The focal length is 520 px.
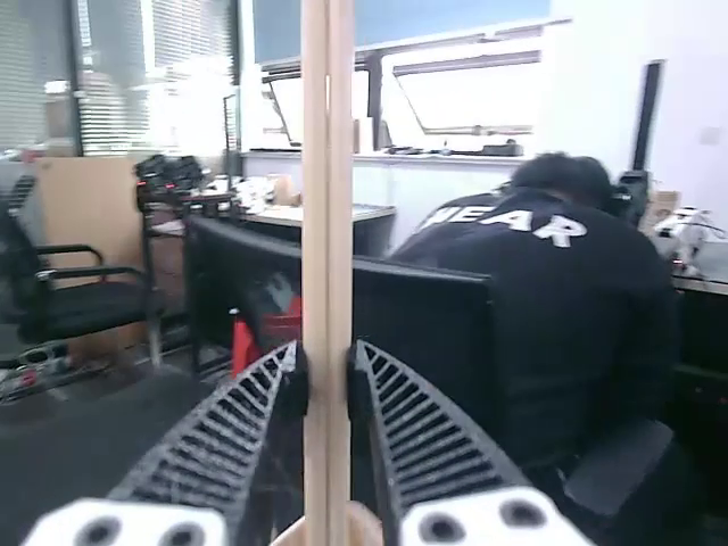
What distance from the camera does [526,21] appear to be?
6.814ft

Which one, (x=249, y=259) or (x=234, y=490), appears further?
(x=249, y=259)

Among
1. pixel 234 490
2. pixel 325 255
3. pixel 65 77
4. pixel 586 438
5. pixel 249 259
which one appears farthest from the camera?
pixel 65 77

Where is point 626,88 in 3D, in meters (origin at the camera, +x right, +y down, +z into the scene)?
(0.970, -0.646, 1.871)

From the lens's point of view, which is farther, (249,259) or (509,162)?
(509,162)

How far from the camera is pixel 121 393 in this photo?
0.63 metres

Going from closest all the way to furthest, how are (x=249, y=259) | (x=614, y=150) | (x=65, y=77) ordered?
1. (x=249, y=259)
2. (x=614, y=150)
3. (x=65, y=77)

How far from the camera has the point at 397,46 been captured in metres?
2.47

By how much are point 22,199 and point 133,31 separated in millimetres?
1004

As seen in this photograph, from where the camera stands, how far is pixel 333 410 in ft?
0.43

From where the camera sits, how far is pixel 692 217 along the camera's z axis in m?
1.42

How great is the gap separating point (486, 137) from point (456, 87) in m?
0.27

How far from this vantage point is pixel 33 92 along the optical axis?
237.2 cm

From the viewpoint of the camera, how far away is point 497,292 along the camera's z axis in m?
0.43

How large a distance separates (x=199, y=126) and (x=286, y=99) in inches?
20.69

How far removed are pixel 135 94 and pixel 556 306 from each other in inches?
102.81

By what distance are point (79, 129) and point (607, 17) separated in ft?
7.73

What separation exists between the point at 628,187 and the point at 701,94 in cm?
95.7

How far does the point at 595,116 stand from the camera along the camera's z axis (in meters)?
1.96

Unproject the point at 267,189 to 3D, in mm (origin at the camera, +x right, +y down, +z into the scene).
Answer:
(-425, -368, 2445)

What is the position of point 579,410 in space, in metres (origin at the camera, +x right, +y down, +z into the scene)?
(0.308, 0.199, 0.719)

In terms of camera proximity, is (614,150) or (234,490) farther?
(614,150)

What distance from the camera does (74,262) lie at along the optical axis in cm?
209.8
